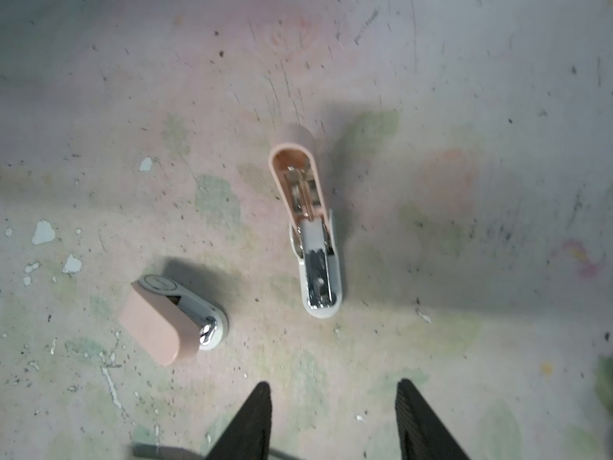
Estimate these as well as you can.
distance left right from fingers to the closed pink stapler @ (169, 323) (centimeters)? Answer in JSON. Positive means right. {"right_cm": -9.2}
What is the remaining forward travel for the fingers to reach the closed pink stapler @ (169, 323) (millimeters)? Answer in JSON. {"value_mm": 57}
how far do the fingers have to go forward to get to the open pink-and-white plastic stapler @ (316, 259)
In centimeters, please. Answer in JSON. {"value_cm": 8.7}
